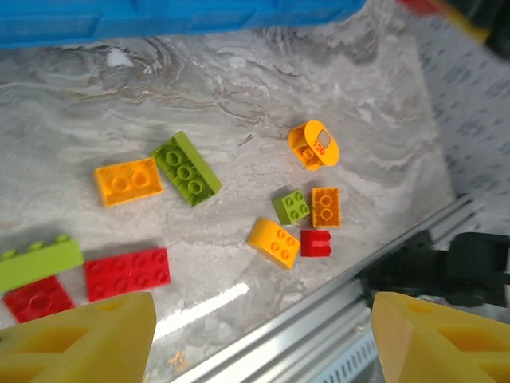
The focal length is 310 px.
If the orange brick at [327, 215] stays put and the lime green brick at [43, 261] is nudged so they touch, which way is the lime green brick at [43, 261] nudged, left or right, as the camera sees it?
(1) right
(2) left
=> (1) right
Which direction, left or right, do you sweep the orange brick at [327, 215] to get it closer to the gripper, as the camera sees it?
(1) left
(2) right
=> (1) left
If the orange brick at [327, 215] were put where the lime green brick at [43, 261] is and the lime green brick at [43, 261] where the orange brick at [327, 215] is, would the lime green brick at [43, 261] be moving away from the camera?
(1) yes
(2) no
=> (1) yes
